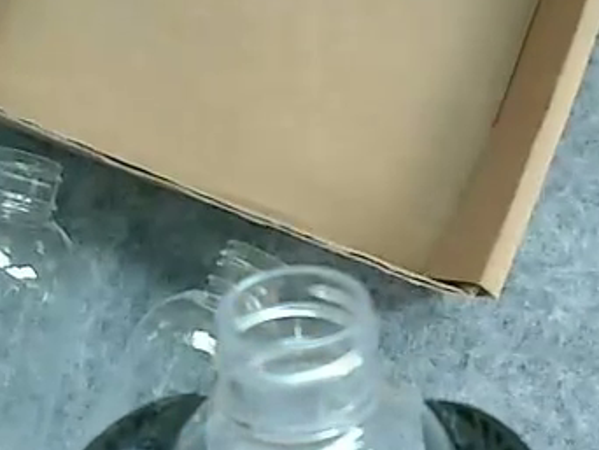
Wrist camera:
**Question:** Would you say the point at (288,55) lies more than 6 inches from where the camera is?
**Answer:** yes

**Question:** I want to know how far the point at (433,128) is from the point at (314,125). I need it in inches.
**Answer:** 1.4 inches

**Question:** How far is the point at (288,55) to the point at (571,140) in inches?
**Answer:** 3.4 inches

